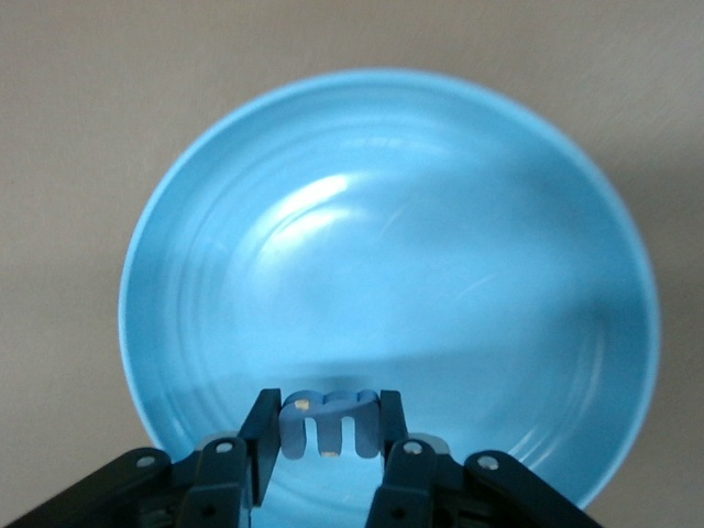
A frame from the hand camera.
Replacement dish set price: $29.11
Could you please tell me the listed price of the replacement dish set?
The replacement dish set is priced at $29.11.
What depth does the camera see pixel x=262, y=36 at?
Maybe 6.6 inches.
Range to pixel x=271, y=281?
Around 7.1 inches.
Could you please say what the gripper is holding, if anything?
A small blue-grey three-pronged object
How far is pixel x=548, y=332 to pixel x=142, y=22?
About 8.1 inches.
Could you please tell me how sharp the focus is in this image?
Soft and somewhat blurry
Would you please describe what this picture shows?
A black two-fingered gripper holds a small blue-grey object with three prongs over a round, light blue dish on a plain beige-grey surface.
